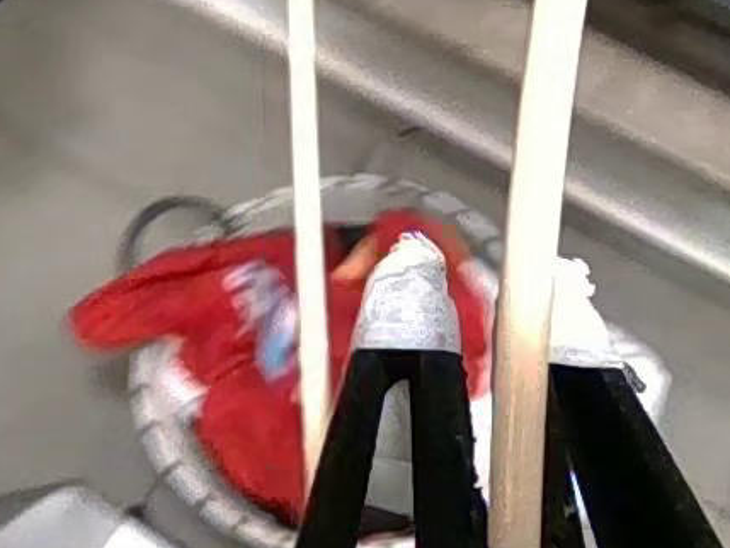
Range to point (26,331)?
A. 0.7 meters
B. 1.3 meters
B

Depth order question: does point (220,356) come after point (21,145) going away from the camera?
A. Yes
B. No
B

Let me check the distance from the garment at (240,339) to point (26,331).
A. 0.2 meters
B. 0.5 meters
B

Give the depth of the garment at (240,339) relative to the camera.
A. 2.0 meters
B. 1.0 meters
C. 0.2 meters
D. 0.5 meters
B

Please tell me the depth of point (715,186) as seen from the camera.
A. 1.1 meters
B. 4.3 meters
C. 8.4 meters
D. 2.2 meters
A

